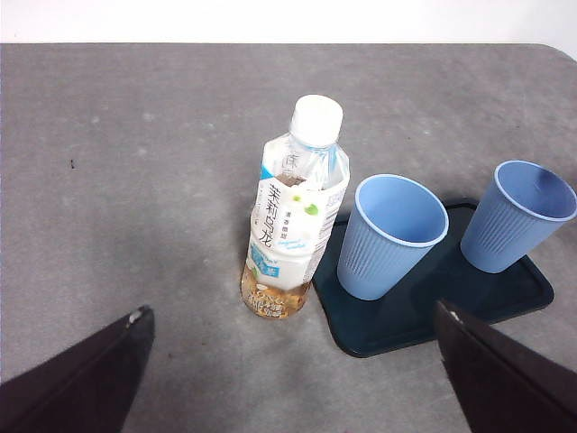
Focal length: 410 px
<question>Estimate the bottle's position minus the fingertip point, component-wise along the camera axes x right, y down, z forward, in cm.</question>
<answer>(0.4, -5.2, 13.7)</answer>
